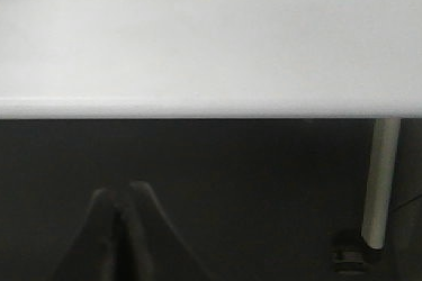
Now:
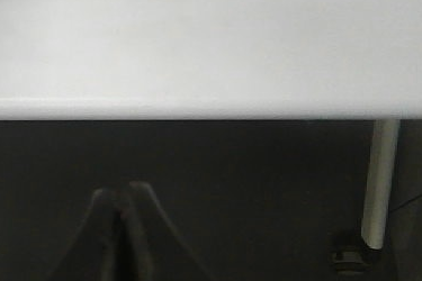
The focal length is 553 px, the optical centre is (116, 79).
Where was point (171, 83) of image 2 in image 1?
[172, 82]
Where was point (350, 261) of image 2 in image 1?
[351, 261]
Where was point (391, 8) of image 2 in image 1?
[391, 7]
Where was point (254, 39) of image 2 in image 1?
[255, 39]
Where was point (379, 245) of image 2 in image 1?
[380, 245]
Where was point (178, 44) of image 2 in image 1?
[179, 43]
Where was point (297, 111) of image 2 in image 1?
[298, 110]
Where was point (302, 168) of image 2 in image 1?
[302, 168]
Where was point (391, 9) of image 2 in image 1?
[391, 8]
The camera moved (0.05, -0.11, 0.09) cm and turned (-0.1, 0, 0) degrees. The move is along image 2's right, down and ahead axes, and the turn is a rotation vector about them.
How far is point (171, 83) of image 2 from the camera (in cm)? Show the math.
Match in image 1: (172, 82)
Lens distortion: small
Without the rotation = (172, 82) rotated by (0.1, 0, 0) degrees = (172, 81)
Parallax in y = 81 - 83 = -2 px, too small to triangulate
Depth ~ 38.7 cm
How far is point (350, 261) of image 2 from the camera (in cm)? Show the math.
Match in image 1: (351, 261)
Lens distortion: small
Without the rotation = (351, 261) rotated by (0.1, 0, 0) degrees = (351, 260)
Parallax in x = 351 - 350 = 1 px, too small to triangulate
Depth ~ 106.5 cm
